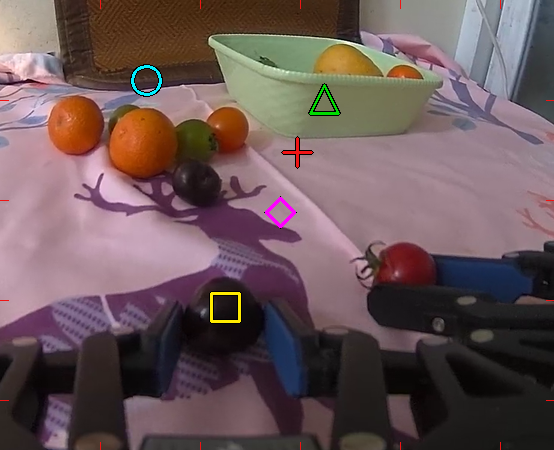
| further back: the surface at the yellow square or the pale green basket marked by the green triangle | The pale green basket marked by the green triangle. |
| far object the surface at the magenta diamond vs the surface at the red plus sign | The surface at the red plus sign. |
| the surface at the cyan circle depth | 42.2 centimetres. |
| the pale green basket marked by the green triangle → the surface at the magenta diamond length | 11.1 centimetres. |
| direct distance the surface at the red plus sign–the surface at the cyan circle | 20.9 centimetres. |
